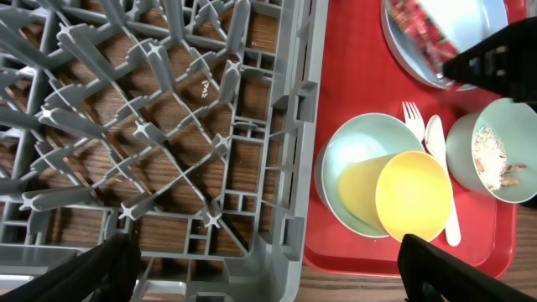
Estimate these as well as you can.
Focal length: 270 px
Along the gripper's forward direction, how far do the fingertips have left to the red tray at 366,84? About 25.0 centimetres.
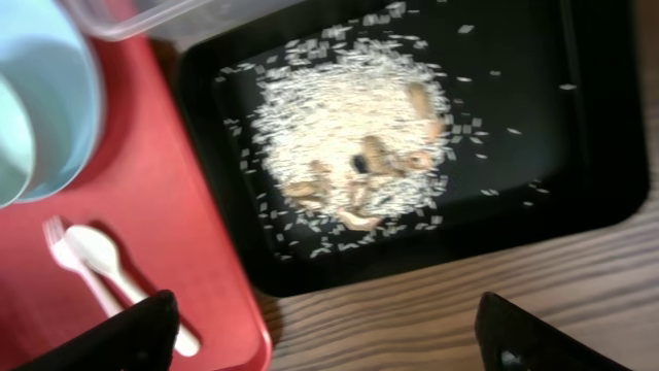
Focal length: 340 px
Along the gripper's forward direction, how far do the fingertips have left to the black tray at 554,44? About 16.7 centimetres.
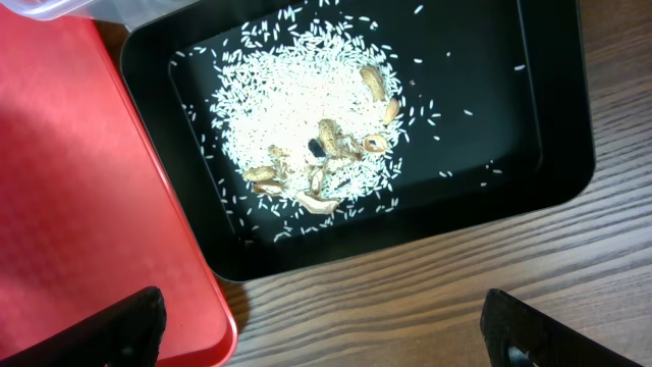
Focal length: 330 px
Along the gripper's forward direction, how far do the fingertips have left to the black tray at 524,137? About 15.8 centimetres.
